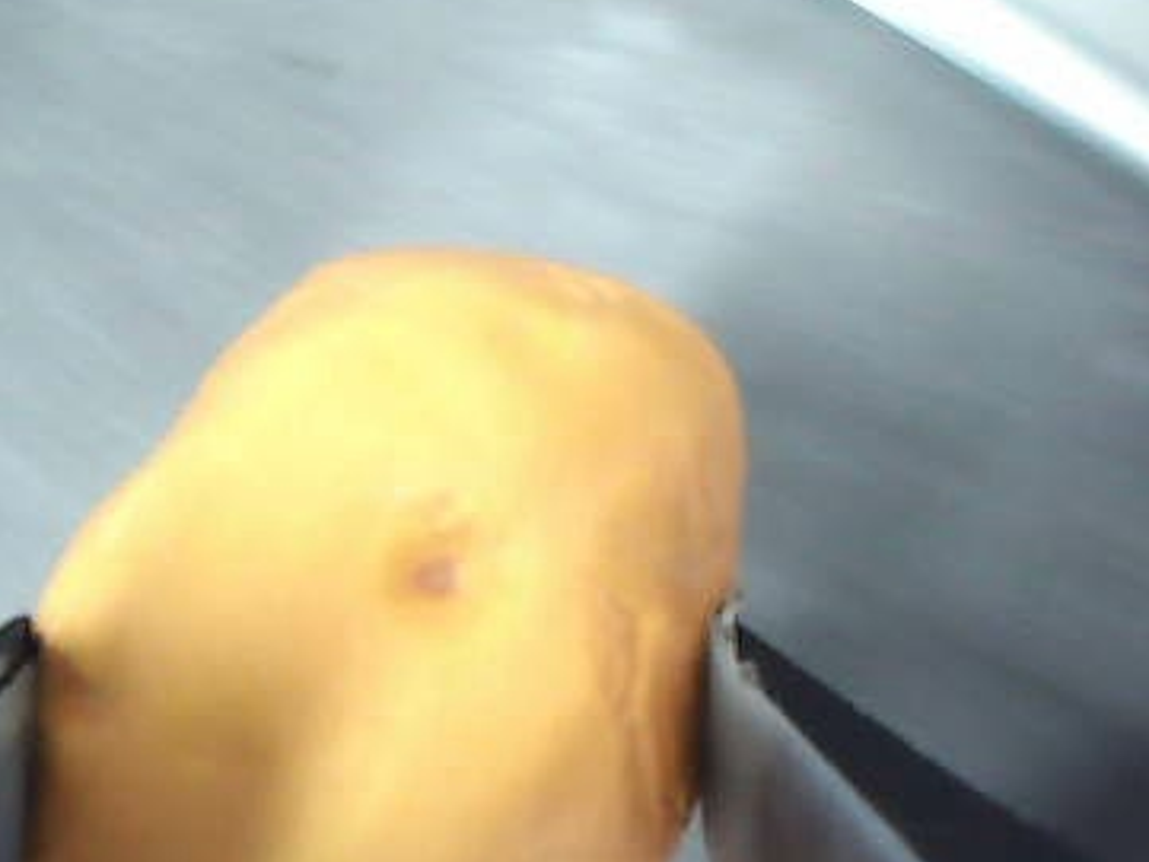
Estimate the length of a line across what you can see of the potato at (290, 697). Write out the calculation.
True size ≈ 5.6 cm
Opposite edges: (42, 686), (694, 716)
Size in pixels = √((694 − 42)² + (716 − 686)²) = 653 px
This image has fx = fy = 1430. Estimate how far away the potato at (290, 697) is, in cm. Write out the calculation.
Distance from the camera = focal length × true size ÷ size in pixels = 1430 × 5.6 ÷ 653 = 12.3 cm
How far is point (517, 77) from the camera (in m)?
0.295
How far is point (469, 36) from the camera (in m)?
0.298
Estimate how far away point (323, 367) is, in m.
0.131
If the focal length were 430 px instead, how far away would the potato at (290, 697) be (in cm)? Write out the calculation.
Distance from the camera = focal length × true size ÷ size in pixels = 430 × 5.6 ÷ 653 = 3.7 cm
